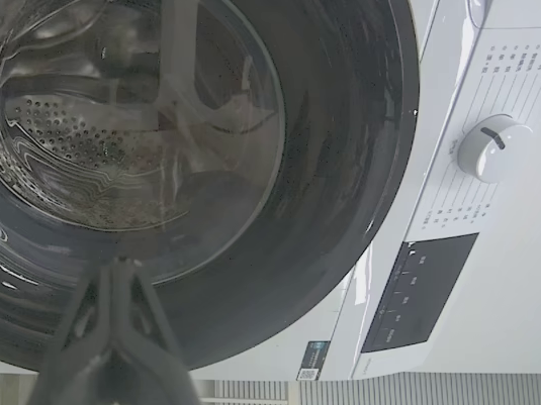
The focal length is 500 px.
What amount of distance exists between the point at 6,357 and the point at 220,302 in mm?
225

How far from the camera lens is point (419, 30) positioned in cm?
43.7

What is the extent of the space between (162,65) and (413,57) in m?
0.193

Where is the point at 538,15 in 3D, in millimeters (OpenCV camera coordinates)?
(204, -146, 465)

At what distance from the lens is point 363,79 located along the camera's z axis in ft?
1.320

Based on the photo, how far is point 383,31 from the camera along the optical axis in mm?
392

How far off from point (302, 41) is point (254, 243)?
17.9 centimetres

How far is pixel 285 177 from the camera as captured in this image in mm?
449

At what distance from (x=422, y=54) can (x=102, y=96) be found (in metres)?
0.267

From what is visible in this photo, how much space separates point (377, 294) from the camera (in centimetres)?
56.8

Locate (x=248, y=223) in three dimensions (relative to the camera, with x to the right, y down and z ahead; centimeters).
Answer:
(-2.1, 2.0, 47.6)

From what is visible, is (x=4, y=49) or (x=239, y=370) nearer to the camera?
(x=4, y=49)

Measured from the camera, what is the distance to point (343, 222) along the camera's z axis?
449mm

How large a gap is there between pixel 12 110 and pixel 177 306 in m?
0.251

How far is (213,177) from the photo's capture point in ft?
1.575

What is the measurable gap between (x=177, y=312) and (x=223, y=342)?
0.054 metres

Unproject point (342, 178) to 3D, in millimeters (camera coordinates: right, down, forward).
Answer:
(55, -19, 436)

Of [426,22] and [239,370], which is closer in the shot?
[426,22]

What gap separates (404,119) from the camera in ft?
1.379

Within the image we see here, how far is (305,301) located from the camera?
471 millimetres
